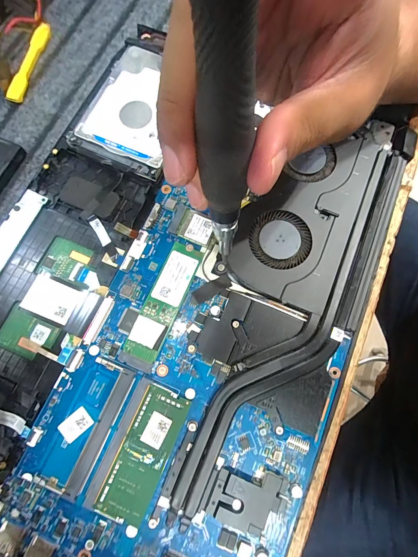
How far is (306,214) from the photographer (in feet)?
0.65

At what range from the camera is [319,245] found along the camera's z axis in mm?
194

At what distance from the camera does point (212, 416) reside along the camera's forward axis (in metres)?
0.17

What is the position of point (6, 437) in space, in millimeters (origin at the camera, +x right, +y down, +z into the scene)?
(-120, 95, 171)

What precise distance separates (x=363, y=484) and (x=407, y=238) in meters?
0.38

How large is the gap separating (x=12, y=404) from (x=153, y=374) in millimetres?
86

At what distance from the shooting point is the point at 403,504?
1.139ft

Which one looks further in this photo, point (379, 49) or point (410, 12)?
point (410, 12)

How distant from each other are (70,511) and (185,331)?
0.12 meters

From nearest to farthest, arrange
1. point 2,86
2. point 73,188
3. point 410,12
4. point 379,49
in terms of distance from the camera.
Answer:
point 379,49
point 410,12
point 73,188
point 2,86

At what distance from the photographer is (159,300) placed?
184 mm

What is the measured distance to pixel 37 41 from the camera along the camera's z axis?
254 mm

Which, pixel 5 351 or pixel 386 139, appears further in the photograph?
pixel 386 139

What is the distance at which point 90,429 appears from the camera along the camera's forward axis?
16.7cm

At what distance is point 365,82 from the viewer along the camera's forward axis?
0.12m

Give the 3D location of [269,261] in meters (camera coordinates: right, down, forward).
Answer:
(0.041, -0.011, 0.192)

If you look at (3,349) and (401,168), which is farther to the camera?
(401,168)

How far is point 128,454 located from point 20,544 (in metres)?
0.07

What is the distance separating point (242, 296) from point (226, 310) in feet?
0.05

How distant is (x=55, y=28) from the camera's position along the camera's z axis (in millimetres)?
264

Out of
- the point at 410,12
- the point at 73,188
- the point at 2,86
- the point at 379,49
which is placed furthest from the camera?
the point at 2,86

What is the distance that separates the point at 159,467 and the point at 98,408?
49 millimetres

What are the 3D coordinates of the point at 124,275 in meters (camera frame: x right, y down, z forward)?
(-0.056, -0.002, 0.192)
